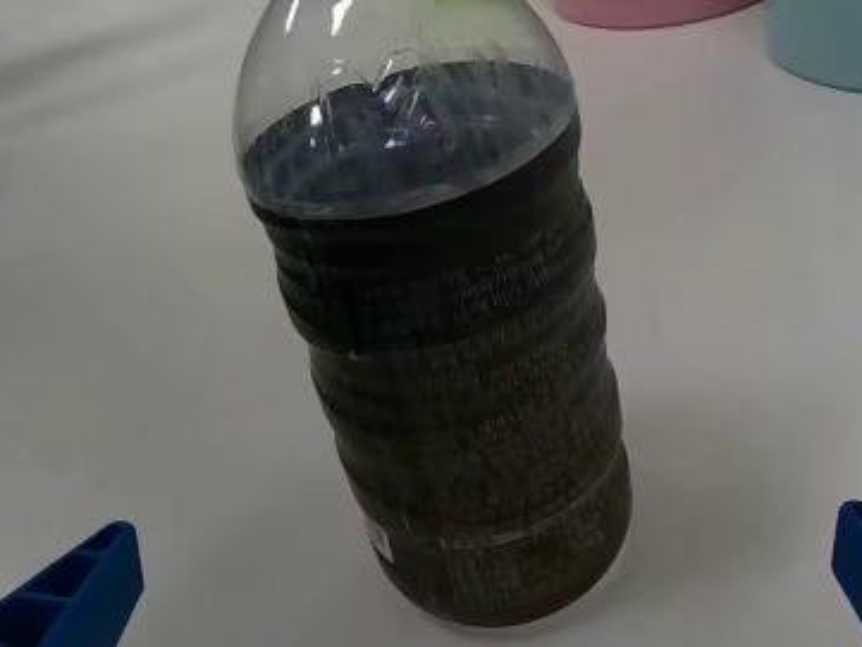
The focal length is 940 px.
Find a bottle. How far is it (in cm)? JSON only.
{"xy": [414, 163], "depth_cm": 16.0}
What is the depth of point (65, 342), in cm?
37.4
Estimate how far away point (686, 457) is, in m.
0.264
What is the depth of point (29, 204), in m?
0.497
